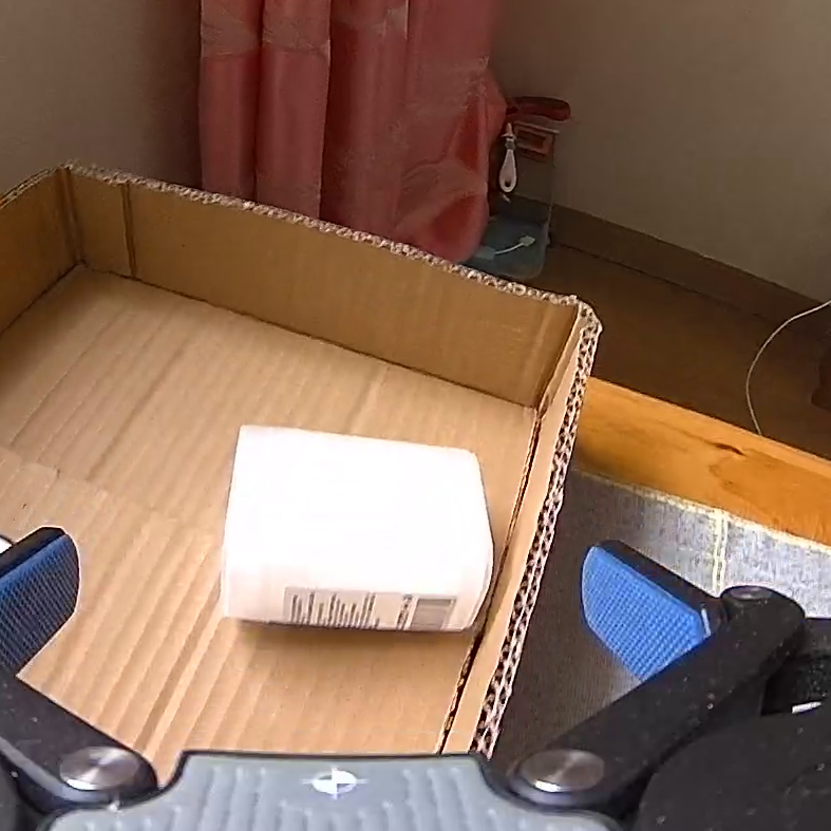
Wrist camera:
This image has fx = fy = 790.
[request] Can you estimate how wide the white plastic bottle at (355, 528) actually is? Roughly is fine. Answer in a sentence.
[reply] A gripper closing on the white plastic bottle at (355, 528) needs an opening of about 3 inches.
